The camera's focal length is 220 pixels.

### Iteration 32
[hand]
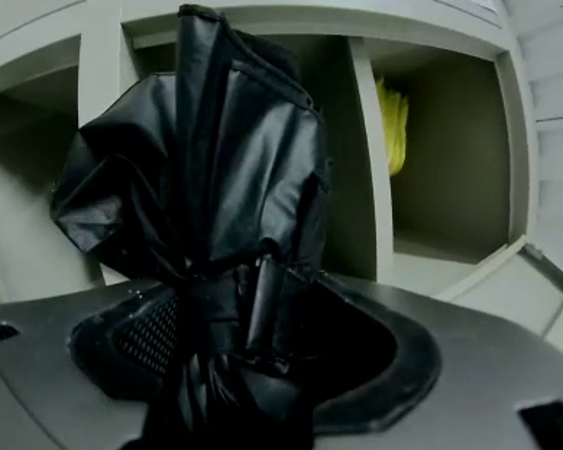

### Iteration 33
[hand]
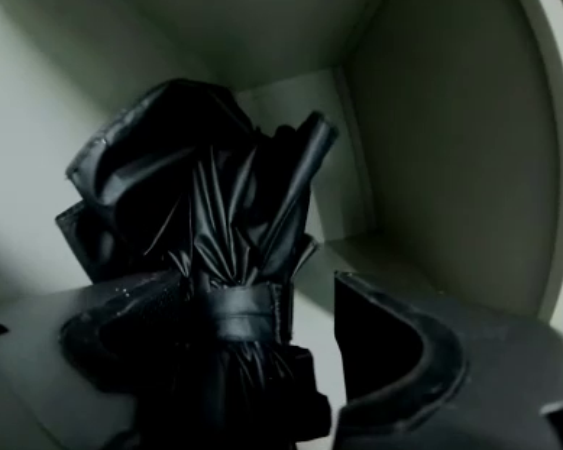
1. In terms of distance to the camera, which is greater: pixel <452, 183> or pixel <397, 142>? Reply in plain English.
Pixel <397, 142> is further.
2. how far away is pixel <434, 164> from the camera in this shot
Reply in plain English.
That's 16.2 cm.
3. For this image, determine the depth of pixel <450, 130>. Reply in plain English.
Maybe 12.6 cm.
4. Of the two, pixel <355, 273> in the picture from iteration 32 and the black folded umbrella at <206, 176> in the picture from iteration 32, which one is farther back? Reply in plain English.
That would be pixel <355, 273> in the picture from iteration 32.
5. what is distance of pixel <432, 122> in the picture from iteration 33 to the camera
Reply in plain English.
Its depth is about 14.4 cm.
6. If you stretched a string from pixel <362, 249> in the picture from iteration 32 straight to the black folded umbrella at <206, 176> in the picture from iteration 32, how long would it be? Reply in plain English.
Roughly 22.7 cm.
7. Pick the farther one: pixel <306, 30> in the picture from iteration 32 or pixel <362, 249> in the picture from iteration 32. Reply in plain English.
Pixel <362, 249> in the picture from iteration 32 is further.
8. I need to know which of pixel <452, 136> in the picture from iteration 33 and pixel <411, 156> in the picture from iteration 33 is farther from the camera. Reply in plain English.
That's pixel <411, 156> in the picture from iteration 33.
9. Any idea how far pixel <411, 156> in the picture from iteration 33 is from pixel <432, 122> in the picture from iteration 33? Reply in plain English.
Close to 5.4 cm.
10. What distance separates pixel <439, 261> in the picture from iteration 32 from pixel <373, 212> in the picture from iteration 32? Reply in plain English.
About 18.9 cm apart.
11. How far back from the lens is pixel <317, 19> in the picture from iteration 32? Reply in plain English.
It's about 11.4 cm away.
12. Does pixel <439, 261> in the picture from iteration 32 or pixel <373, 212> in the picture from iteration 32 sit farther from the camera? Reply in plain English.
That would be pixel <439, 261> in the picture from iteration 32.
